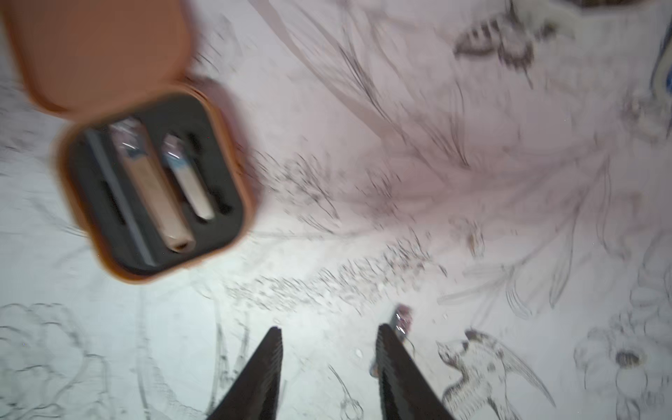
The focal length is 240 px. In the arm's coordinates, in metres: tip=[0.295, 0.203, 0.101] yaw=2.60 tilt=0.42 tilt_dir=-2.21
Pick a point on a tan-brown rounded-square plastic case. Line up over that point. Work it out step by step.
Tan-brown rounded-square plastic case: pixel (103, 54)
Going straight down, the gripper lands at: (327, 269)
Error right in the image ≈ -0.154 m
Error up in the image ≈ 0.142 m
Image right, in the arm's axes = (cos(yaw), sin(yaw)) = (cos(2.60), sin(2.60)) = (-0.857, 0.516)
Image up, in the arm's axes = (-sin(yaw), cos(yaw)) = (-0.516, -0.857)
Move = error right × image right + error up × image up = -0.154 × (-0.857, 0.516) + 0.142 × (-0.516, -0.857) = (0.059, -0.201) m
New position = tip + move = (0.295, 0.203) + (0.059, -0.201) = (0.354, 0.002) m
Distance to move = √(0.059² + (-0.201)²) = 0.209 m
Already lined up (within 0.02 m)? 0.209 ≥ 0.02, so no
